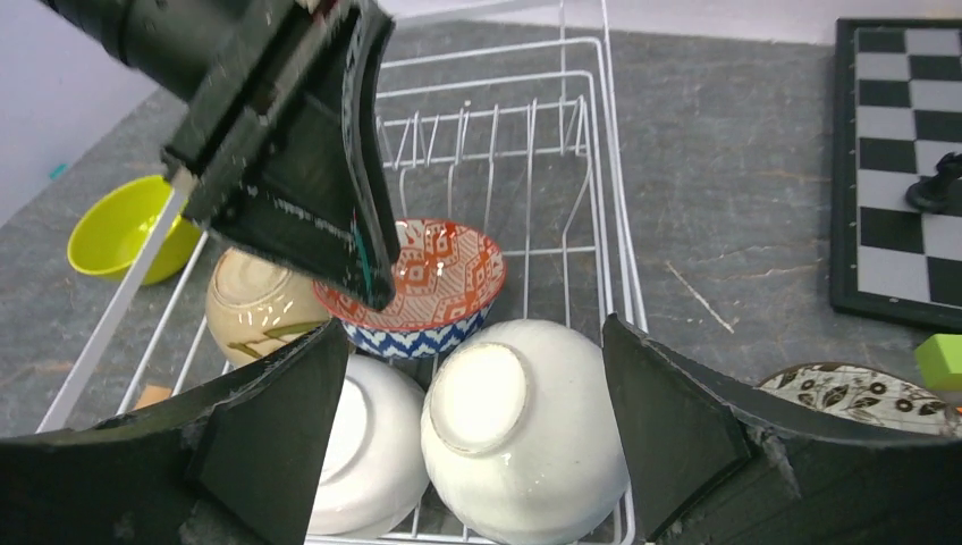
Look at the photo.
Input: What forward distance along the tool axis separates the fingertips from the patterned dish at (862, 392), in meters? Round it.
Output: 0.03
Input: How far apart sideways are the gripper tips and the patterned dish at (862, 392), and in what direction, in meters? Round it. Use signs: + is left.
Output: -0.20
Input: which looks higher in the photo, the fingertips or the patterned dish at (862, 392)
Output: the fingertips
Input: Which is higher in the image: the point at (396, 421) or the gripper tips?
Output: the gripper tips
